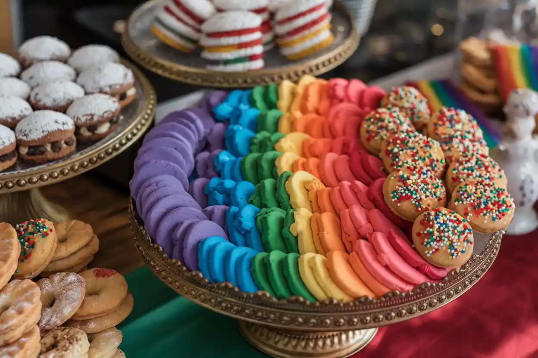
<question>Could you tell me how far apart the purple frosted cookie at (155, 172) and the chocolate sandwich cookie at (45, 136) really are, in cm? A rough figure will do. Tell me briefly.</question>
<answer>11 centimetres</answer>
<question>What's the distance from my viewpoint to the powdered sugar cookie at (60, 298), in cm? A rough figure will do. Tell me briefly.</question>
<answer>It's 75 centimetres away.</answer>
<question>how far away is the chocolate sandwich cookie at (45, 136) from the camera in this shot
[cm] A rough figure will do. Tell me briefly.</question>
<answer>Roughly 83 centimetres.</answer>
